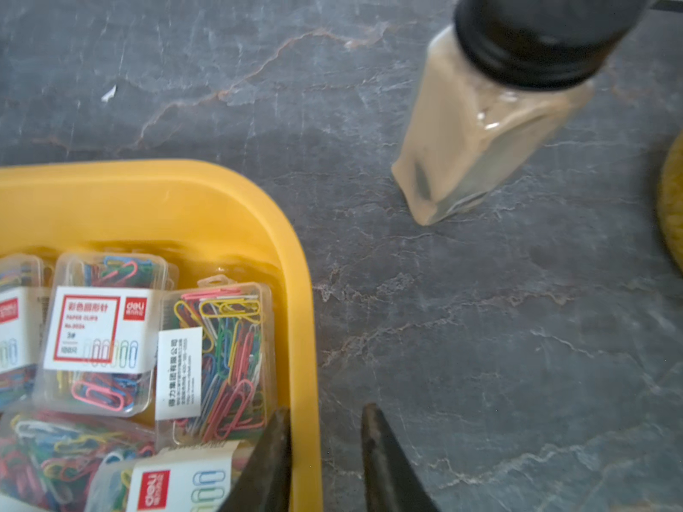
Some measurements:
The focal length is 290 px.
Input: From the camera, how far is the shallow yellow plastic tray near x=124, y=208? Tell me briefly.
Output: Its depth is about 115 millimetres.
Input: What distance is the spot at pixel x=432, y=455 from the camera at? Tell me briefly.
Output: It's roughly 142 millimetres from the lens.
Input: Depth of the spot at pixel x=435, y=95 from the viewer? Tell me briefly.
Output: The camera is 104 millimetres from the spot at pixel x=435, y=95.
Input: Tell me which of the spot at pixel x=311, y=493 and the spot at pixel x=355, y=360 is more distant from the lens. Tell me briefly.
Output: The spot at pixel x=355, y=360, I'd say.
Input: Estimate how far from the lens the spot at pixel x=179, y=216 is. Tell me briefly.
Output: Around 120 millimetres.
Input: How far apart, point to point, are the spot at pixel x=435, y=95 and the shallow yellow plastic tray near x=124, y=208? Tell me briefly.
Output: Estimated: 129 millimetres.
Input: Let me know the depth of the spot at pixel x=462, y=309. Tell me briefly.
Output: The spot at pixel x=462, y=309 sits about 159 millimetres away.
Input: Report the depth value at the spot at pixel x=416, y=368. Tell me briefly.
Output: I'd estimate 152 millimetres.
